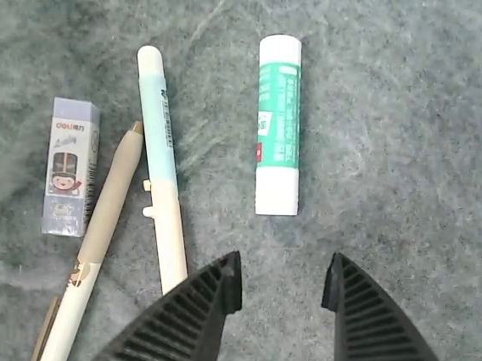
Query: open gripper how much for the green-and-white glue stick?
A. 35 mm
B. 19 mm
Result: B. 19 mm
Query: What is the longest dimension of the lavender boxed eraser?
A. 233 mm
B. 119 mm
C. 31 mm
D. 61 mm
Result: D. 61 mm
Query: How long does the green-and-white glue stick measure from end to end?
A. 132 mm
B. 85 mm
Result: B. 85 mm
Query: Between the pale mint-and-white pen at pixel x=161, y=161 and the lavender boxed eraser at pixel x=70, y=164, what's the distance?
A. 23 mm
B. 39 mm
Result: B. 39 mm
